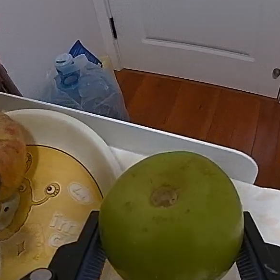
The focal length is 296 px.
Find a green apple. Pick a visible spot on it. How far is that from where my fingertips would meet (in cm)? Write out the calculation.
Where the fingertips would meet: at (170, 225), depth ≈ 12.9 cm
Green apple: at (171, 225), depth ≈ 7.8 cm
Ahead = object depth − fingertip depth = 7.8 − 12.9 = -5.1 cm
Right of the fingertips ≈ 0.0 cm
Down from the fingertips ≈ -1.5 cm
Straight-line distance = √(ahead² + right² + down²) = √((-5.1)² + 0.0² + (-1.5)²) = 5.3 cm
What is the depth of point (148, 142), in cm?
21.2
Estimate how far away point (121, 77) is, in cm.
137.9
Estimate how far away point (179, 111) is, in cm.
123.7
